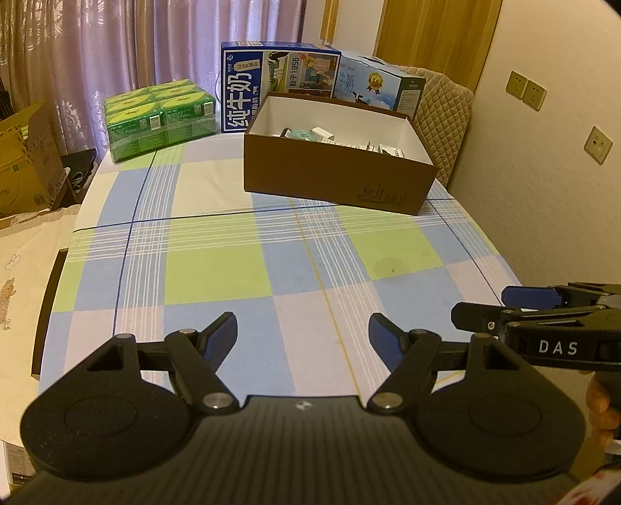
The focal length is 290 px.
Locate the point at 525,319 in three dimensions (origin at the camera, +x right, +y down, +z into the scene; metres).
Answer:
(0.120, 0.038, 0.119)

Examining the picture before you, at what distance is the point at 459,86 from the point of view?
0.823 m

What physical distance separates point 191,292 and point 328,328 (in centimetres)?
18.8

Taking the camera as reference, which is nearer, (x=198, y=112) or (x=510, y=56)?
(x=198, y=112)

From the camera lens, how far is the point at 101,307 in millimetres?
323

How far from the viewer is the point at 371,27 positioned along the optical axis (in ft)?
2.301

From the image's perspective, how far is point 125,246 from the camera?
0.402 metres

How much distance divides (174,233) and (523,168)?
1.088 meters

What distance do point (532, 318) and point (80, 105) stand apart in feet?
6.294

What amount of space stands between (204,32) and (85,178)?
979mm

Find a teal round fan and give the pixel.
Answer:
(307, 135)

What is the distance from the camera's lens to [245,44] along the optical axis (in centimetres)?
52.8

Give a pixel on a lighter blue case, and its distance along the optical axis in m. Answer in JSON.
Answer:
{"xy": [379, 86], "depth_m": 0.630}

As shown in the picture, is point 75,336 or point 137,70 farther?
point 137,70

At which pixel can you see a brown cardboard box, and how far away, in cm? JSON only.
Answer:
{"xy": [342, 179], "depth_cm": 49.3}

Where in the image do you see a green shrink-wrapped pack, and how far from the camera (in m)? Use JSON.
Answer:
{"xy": [161, 119], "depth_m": 0.542}

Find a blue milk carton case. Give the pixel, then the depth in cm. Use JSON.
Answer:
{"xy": [280, 84], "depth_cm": 60.8}

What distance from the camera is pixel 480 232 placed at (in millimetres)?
535

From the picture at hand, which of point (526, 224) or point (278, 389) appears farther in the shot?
point (526, 224)

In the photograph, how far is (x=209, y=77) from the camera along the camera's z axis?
1.329 metres

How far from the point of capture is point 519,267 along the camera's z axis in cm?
87.5

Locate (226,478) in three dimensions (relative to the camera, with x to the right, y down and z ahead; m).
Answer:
(-0.014, 0.040, 0.038)
